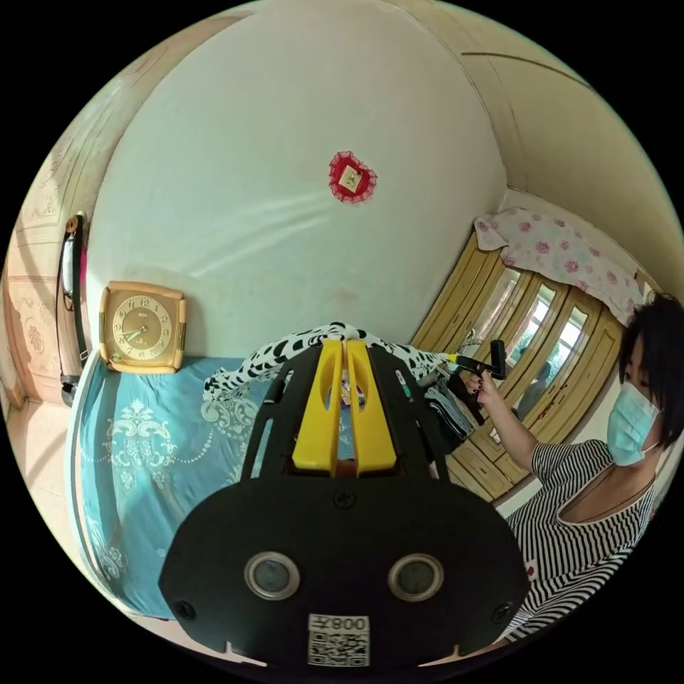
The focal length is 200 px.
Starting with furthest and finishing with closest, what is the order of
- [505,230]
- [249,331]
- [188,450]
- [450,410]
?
[505,230]
[450,410]
[249,331]
[188,450]

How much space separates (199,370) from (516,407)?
2.358 metres

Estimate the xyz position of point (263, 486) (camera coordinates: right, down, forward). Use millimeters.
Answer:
(-25, 42, 48)

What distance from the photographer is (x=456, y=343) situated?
1.797m

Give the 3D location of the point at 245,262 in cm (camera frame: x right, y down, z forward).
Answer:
(-43.8, -37.5, 76.8)

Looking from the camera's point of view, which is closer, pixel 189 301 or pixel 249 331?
pixel 189 301

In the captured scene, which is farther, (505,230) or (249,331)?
(505,230)

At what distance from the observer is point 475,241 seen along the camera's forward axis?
1.632 meters

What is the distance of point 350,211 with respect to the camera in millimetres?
912

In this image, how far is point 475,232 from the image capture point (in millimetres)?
1614

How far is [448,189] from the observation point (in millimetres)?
1173

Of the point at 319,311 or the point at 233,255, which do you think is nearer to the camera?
the point at 233,255

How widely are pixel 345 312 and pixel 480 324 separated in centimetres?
137.9

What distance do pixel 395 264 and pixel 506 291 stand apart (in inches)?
47.44

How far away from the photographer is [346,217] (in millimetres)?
923

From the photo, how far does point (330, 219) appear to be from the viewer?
2.892 ft

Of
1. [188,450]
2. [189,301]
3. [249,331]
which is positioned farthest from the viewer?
[249,331]

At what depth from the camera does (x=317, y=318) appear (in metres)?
1.196

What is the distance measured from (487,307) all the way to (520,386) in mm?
818

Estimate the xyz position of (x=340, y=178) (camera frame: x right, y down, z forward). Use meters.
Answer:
(-0.025, -0.828, 0.770)

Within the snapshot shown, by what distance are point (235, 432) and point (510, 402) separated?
2.081 metres

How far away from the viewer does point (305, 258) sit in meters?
0.934

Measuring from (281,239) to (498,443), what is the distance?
2361 mm
